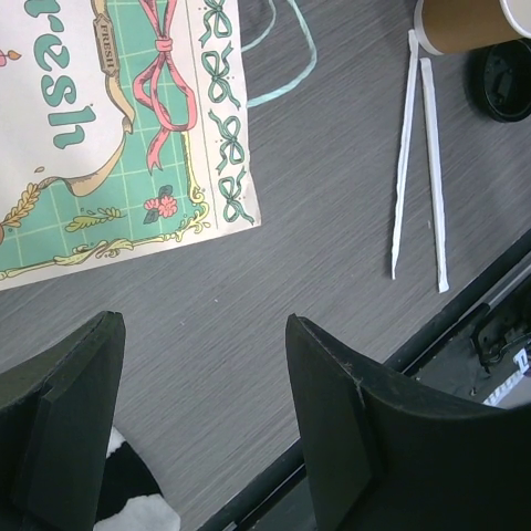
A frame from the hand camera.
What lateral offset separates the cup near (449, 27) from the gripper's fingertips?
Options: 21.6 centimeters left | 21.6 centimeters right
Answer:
21.6 centimeters right
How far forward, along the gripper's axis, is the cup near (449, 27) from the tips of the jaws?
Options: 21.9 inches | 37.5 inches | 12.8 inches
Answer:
12.8 inches
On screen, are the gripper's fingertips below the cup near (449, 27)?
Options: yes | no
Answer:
yes
